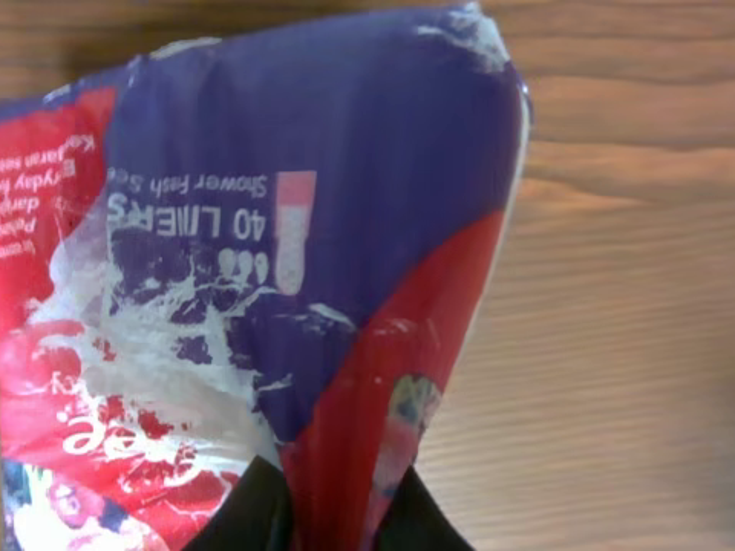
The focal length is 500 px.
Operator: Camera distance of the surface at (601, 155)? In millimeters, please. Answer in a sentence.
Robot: From where the picture was taken, the surface at (601, 155) is about 207 mm away.
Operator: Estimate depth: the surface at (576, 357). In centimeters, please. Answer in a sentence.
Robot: Seen from the camera, the surface at (576, 357) lies at a depth of 21.9 cm.
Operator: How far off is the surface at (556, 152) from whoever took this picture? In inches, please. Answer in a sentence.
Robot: The distance from the camera to the surface at (556, 152) is 8.0 in.
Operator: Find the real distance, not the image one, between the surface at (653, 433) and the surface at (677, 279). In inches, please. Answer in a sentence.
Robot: A string stretched from the surface at (653, 433) to the surface at (677, 279) would measure 2.8 in.
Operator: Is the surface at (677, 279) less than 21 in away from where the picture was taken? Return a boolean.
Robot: True
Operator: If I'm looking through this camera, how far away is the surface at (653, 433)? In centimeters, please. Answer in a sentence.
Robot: The range from the camera to the surface at (653, 433) is 23.4 cm.
